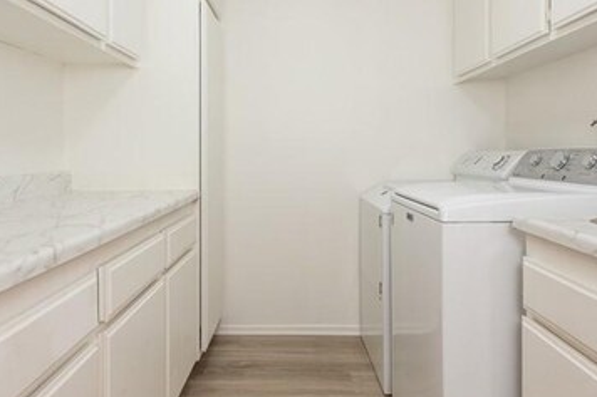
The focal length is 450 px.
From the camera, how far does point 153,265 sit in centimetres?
142

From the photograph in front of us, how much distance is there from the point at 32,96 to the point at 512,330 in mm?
1876

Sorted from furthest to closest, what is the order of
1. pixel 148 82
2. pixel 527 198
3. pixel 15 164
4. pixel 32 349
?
1. pixel 148 82
2. pixel 15 164
3. pixel 527 198
4. pixel 32 349

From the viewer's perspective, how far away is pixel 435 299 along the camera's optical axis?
53.6 inches

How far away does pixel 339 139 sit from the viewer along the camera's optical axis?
259 centimetres

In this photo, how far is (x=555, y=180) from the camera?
1593 millimetres

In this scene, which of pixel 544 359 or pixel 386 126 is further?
pixel 386 126

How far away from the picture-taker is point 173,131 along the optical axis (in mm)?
1994

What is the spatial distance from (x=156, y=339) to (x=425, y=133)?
1.83m

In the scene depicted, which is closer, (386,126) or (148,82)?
(148,82)

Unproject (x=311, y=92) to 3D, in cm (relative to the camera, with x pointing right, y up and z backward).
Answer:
(7, 62, -256)

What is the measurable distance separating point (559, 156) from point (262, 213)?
60.2 inches

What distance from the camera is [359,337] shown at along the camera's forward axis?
8.71 feet

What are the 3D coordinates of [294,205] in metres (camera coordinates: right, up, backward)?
(-0.03, -0.03, -2.62)

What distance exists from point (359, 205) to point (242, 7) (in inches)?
52.2

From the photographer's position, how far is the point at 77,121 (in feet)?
6.49

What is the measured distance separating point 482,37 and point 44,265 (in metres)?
2.05

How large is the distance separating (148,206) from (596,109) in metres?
1.75

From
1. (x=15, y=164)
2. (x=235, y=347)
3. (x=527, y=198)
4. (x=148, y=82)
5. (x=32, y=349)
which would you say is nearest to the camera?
(x=32, y=349)

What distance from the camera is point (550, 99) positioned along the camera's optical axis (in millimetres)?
2122

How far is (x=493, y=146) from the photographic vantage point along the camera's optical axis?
8.51ft

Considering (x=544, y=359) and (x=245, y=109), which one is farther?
(x=245, y=109)

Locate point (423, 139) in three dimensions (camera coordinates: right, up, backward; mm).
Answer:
(723, 351, -2591)
